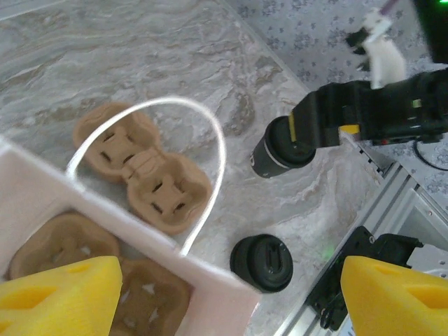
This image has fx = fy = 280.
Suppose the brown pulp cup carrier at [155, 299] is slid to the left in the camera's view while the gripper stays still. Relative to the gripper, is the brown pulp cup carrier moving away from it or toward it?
away from it
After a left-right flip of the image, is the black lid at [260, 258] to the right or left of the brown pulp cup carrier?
left
